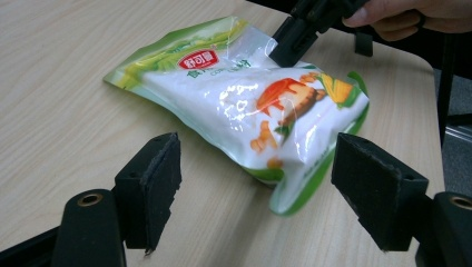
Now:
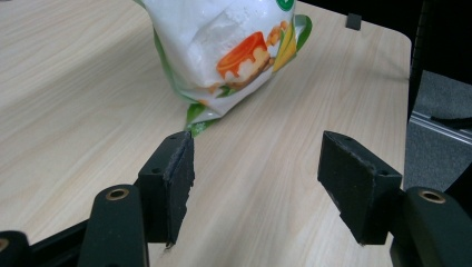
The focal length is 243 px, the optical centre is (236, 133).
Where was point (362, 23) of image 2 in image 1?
[373, 46]
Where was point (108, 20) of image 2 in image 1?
[51, 61]
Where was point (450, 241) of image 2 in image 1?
on the gripper
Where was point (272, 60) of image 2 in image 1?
moved
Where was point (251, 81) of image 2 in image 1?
moved
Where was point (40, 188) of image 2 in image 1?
out of view
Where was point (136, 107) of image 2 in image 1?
hidden
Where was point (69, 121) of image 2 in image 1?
out of view
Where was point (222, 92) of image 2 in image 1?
moved
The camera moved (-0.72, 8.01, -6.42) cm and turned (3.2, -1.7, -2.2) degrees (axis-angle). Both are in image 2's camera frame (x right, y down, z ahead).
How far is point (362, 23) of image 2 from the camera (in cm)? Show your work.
Same point in image 1: (373, 46)
Lens distortion: small
Without the rotation = (373, 46) rotated by (-3.2, 1.7, 2.2) degrees = (383, 65)
Parallax in y = 65 - 23 = 42 px
Pixels from centre = 65 - 133 = -68 px
Depth = (focal length * move down - pixels from centre * move ahead) / parallax = (243 * 8.01 - (-68) * (-6.42)) / 42 = (1946.43 - 436.56) / 42 = 1509.87 / 42 = 35.9 cm
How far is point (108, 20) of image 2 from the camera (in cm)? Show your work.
Same point in image 1: (51, 61)
Lens distortion: small
Without the rotation = (51, 61) rotated by (-3.2, 1.7, 2.2) degrees = (67, 70)
Parallax in y = 70 - 20 = 50 px
Pixels from centre = 70 - 133 = -63 px
Depth = (focal length * move down - pixels from centre * move ahead) / parallax = (243 * 8.01 - (-63) * (-6.42)) / 50 = (1946.43 - 404.46) / 50 = 1541.97 / 50 = 30.8 cm
